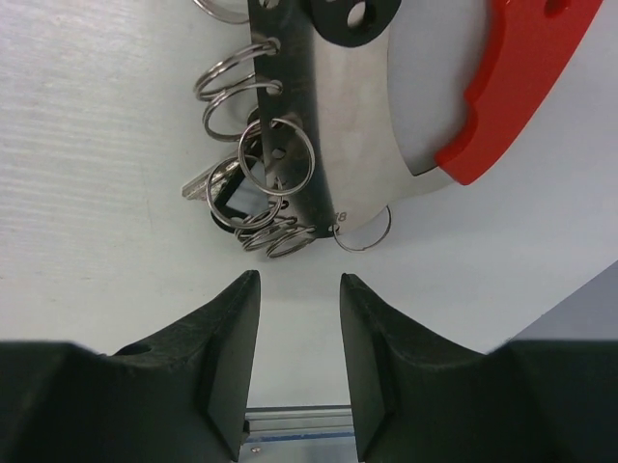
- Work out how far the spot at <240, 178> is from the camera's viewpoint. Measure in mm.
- Roughly 121 mm.
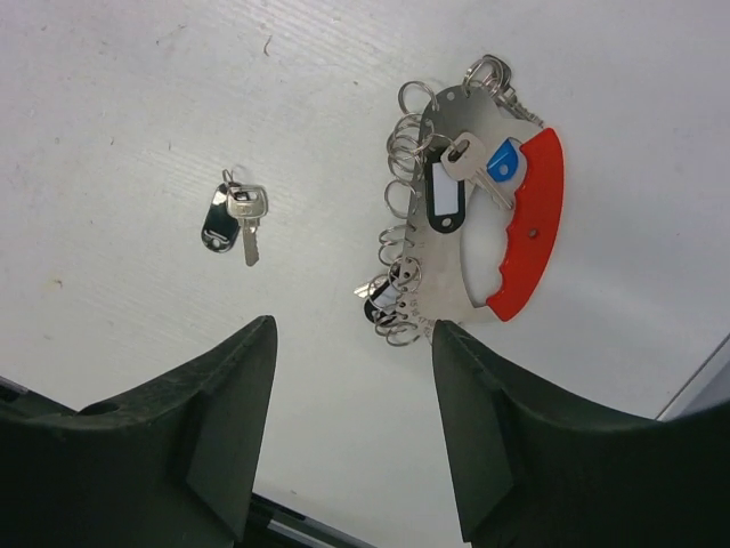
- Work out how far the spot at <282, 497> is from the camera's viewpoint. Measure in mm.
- Roughly 364 mm.
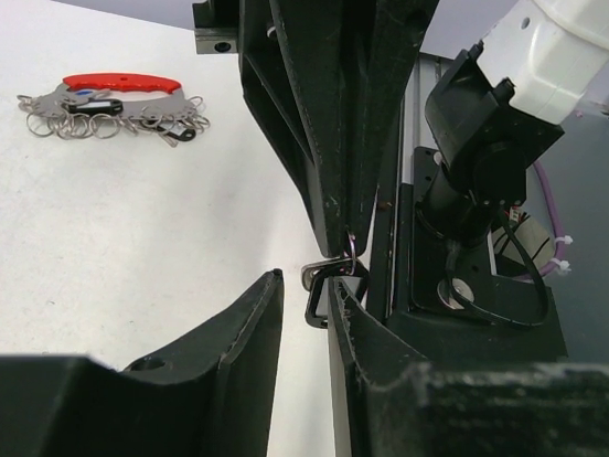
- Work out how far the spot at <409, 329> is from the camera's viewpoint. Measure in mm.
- Roughly 329 mm.
